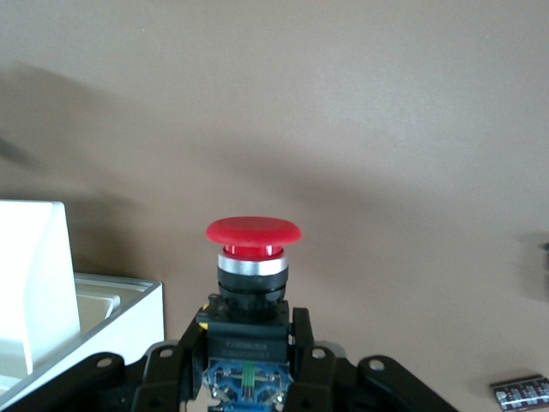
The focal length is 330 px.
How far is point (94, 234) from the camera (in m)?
0.502
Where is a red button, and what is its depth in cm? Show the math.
Location: (253, 230)
Endpoints: (208, 238), (299, 238)
Apparent size = 299 - 208 = 91 px
Physical size ≈ 4.1 cm
Distance from the camera = focal length * physical size / apparent size = 330 * 4.1 / 91 = 14.9 cm
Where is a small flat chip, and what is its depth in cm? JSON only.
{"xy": [521, 390], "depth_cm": 39.4}
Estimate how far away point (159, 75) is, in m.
0.431
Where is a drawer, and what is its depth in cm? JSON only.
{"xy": [117, 300], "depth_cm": 41.4}
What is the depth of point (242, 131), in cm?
42.3
